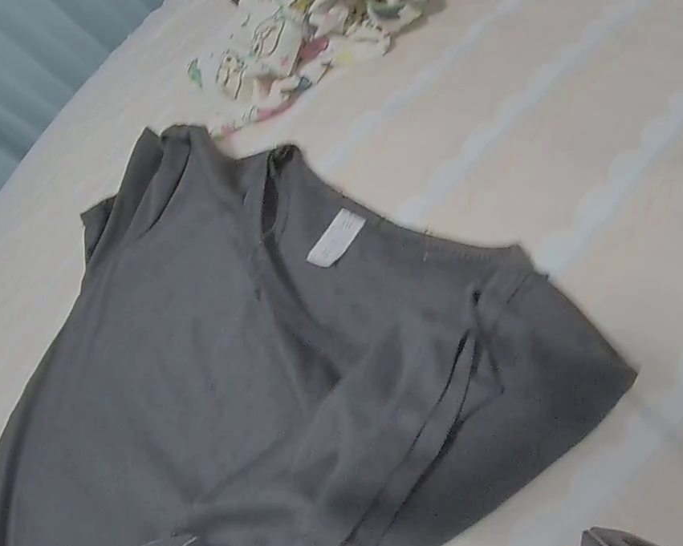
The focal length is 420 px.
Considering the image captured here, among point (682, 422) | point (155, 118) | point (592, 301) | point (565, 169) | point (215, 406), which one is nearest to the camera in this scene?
point (682, 422)

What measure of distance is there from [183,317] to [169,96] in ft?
1.220

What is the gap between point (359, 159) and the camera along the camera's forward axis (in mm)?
258

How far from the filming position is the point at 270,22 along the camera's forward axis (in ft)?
1.055

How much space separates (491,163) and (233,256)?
0.535ft

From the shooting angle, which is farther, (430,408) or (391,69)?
(391,69)

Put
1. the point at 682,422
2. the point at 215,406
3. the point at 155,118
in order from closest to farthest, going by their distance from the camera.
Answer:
1. the point at 682,422
2. the point at 215,406
3. the point at 155,118

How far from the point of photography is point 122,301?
1.037 ft

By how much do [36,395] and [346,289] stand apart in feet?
1.077

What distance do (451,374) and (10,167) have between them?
1.748m

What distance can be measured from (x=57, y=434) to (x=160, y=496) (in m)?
0.158

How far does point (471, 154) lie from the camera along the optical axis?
0.218 m

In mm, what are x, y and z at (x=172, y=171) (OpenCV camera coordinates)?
(-145, -89, 348)

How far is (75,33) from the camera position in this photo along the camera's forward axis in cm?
118.7

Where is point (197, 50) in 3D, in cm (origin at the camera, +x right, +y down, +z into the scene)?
(-20.7, -31.9, 55.6)

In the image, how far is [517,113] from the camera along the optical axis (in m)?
0.216

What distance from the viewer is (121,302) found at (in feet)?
1.037

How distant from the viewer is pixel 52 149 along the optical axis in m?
0.815

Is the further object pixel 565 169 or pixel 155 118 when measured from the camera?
pixel 155 118

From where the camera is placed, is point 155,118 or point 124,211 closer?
point 124,211

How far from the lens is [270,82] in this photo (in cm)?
33.2

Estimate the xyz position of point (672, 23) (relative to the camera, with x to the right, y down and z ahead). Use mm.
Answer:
(197, -163, 193)

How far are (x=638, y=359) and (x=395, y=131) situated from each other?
19.0cm
